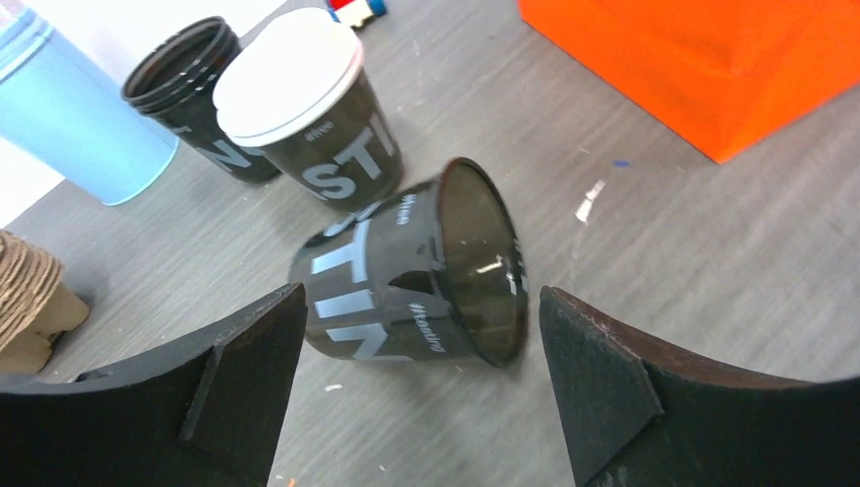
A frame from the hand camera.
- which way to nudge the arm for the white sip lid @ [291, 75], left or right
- Looks like left.
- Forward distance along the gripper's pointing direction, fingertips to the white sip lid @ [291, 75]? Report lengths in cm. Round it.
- It's 13 centimeters.
